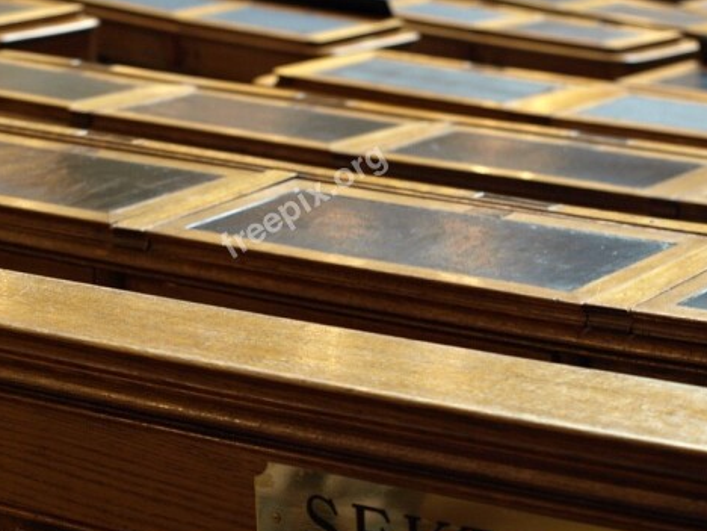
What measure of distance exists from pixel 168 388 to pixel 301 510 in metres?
0.13

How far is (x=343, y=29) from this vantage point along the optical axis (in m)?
3.82

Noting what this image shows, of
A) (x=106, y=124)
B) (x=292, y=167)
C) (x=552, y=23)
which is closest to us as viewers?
(x=292, y=167)

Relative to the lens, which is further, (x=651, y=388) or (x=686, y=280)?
(x=686, y=280)

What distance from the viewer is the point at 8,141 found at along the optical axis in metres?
2.53

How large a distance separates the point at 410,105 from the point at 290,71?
1.06 feet

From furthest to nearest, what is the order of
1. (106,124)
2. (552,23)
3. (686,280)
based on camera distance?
(552,23) > (106,124) > (686,280)

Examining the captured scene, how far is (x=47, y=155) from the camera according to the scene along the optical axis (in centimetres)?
247

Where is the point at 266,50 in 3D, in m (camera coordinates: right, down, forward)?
(-0.19, -0.46, 3.80)

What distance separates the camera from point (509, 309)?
1831 mm

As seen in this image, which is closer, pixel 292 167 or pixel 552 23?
pixel 292 167

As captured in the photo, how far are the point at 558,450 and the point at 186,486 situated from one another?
31 centimetres

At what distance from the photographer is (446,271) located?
1.91 meters

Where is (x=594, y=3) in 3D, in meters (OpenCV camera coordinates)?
(0.63, -0.68, 4.57)

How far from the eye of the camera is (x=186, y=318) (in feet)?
4.46

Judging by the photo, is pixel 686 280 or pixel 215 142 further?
pixel 215 142

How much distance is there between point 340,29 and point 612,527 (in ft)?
9.23

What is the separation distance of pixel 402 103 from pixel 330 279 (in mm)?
1292

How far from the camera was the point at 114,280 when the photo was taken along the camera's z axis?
213 centimetres

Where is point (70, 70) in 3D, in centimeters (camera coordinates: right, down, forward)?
(-54, -37, 332)

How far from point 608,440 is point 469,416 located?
0.09 meters

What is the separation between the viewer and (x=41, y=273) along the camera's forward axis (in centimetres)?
216

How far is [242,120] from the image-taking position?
113 inches
